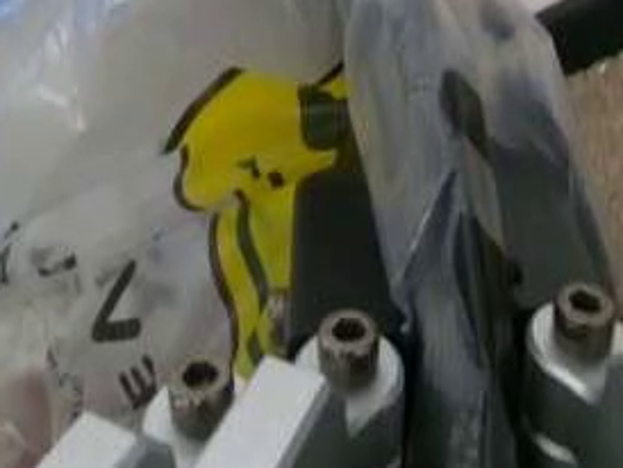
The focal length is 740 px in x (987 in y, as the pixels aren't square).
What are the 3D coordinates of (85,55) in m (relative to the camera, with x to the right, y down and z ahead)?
(-0.037, -0.022, 0.121)

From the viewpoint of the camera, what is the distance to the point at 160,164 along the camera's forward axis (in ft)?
0.43

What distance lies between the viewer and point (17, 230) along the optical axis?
0.14m

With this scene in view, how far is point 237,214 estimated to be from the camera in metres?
0.13

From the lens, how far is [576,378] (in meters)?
0.09

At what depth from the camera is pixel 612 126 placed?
485 millimetres

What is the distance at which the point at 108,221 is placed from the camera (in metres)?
0.14

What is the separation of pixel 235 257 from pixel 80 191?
0.03 metres

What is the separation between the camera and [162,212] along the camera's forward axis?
137 mm

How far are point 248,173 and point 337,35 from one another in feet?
0.09

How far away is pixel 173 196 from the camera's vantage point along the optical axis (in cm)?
13.5

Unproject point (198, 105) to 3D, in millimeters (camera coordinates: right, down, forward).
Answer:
(-19, -17, 126)

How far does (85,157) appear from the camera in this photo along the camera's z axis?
132 millimetres

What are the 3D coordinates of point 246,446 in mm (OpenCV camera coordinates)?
(-6, 15, 72)
